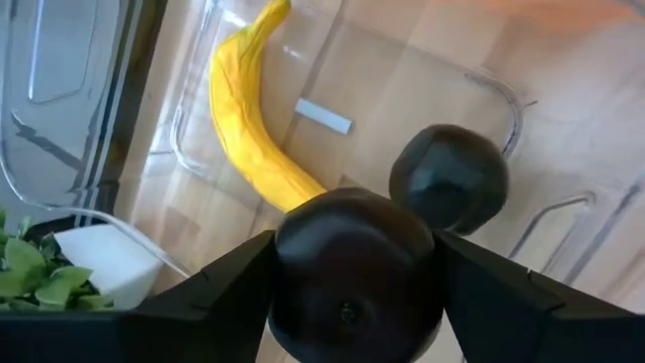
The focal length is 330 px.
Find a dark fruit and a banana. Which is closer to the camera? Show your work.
Dark fruit: pixel (352, 272), depth ≈ 8.5 cm
Banana: pixel (247, 120), depth ≈ 20.2 cm
Depths: 8.5 < 20.2
Answer: dark fruit
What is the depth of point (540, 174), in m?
0.180
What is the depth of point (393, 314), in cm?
8.4
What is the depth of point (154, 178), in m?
0.279
